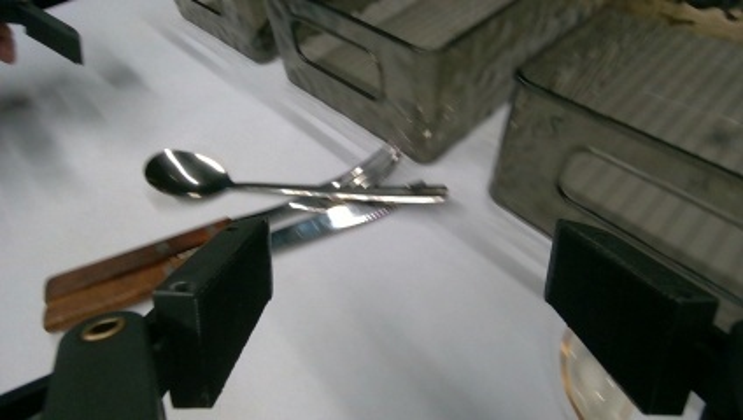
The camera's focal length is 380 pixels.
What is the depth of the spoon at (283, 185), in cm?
22.9
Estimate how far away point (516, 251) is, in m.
0.19
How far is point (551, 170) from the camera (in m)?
0.17
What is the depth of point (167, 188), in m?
0.23
